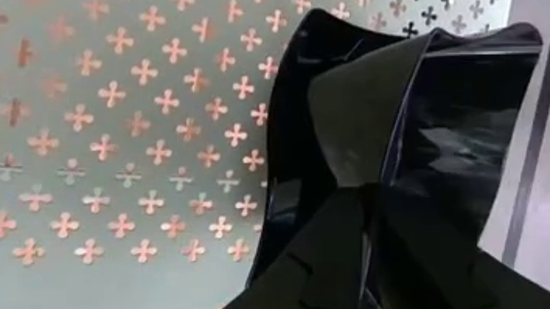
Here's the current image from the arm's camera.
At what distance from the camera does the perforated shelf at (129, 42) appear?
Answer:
14.8 cm
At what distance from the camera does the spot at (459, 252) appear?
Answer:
7.2 cm
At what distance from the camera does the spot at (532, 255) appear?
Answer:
181.6 cm
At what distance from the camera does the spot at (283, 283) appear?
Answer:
6.6 cm
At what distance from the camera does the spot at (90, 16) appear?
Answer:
14.3 cm
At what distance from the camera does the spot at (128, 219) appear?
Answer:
16.1 cm
